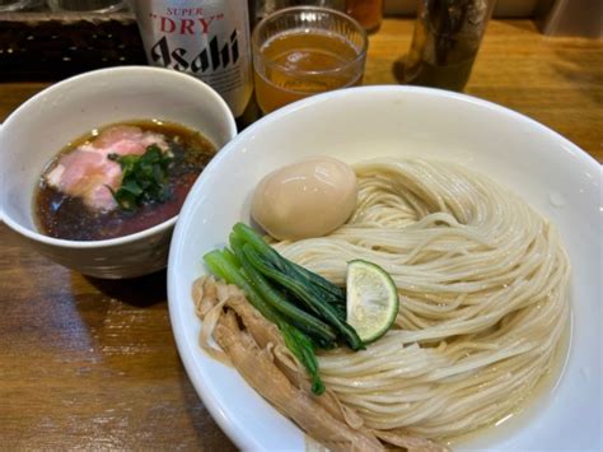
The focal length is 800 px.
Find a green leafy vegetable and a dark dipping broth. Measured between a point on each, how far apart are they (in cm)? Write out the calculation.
Green leafy vegetable: at (286, 297), depth ≈ 39.9 cm
Dark dipping broth: at (120, 219), depth ≈ 45.2 cm
Gap in the image plane ≈ 10.3 cm
Depth gap = 45.2 − 39.9 = 5.3 cm
Total distance = √(gap in the image plane² + depth gap²) = √(10.3² + 5.3²) = 11.6 cm
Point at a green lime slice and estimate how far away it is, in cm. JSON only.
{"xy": [370, 299], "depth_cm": 39.7}
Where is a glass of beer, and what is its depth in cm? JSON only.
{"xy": [305, 55], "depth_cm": 54.9}
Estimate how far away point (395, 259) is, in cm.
43.2
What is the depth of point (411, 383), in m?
0.392
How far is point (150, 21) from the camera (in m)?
0.474
